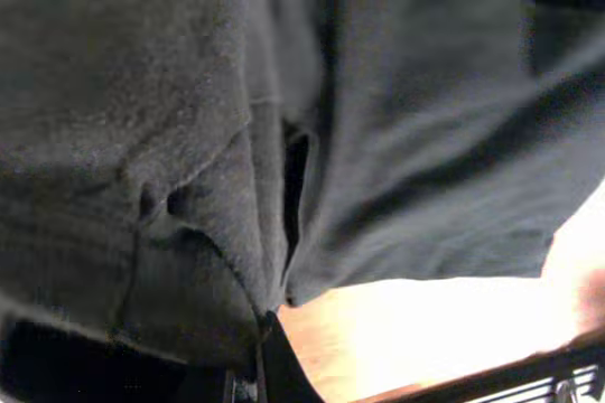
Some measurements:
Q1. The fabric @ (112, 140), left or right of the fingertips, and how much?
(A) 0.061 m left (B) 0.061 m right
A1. A

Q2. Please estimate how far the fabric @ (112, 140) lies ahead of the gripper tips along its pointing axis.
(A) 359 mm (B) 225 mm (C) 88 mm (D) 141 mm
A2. C

